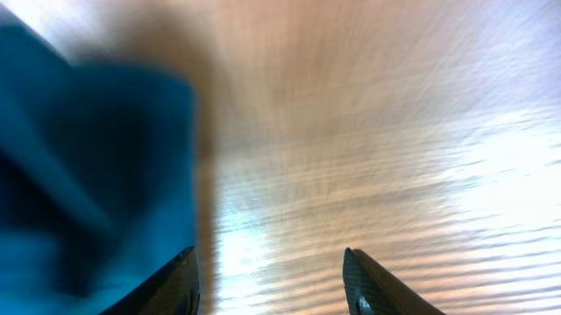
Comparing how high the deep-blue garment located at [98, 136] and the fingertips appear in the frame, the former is higher.
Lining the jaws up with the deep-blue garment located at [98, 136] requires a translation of 4 inches left and 1 inch up.
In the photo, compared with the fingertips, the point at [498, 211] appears higher.
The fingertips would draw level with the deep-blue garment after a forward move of 3 inches.
